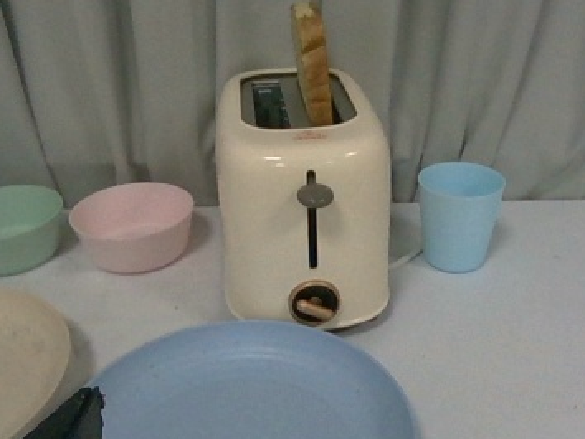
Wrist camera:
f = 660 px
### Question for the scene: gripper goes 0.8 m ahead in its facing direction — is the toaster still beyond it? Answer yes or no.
No

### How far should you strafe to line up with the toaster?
Left 0.001 m

